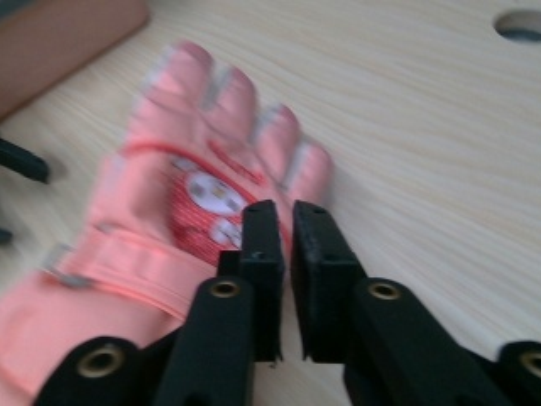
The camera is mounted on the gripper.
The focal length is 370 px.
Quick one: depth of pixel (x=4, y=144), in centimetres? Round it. 26
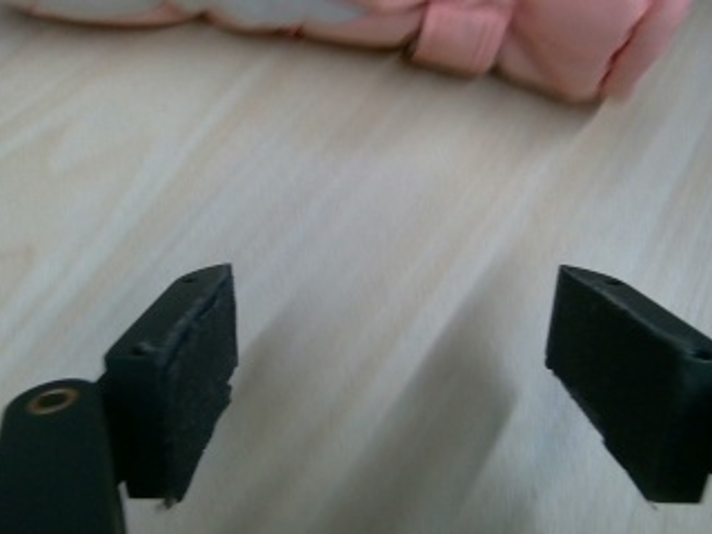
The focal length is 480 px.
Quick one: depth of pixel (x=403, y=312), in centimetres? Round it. 12
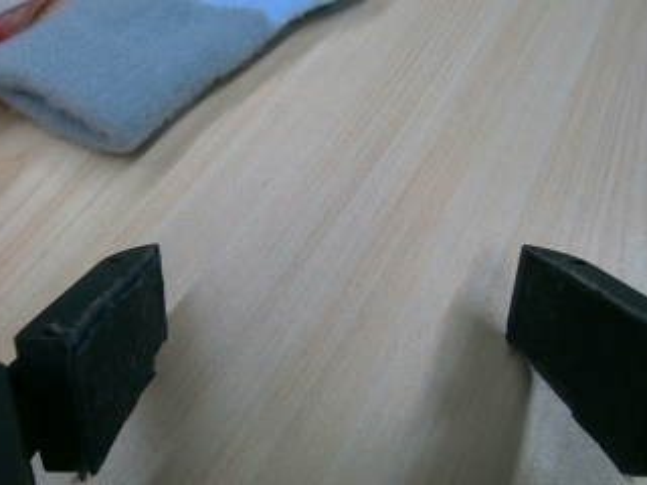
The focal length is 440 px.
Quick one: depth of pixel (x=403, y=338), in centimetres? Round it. 10
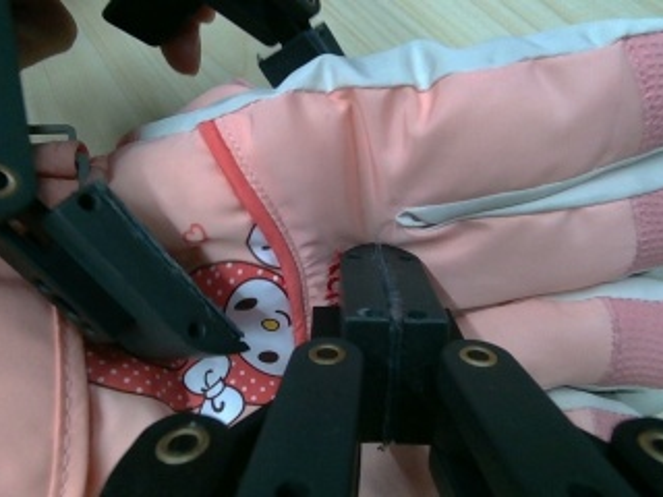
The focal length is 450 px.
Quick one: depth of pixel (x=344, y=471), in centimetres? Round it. 5
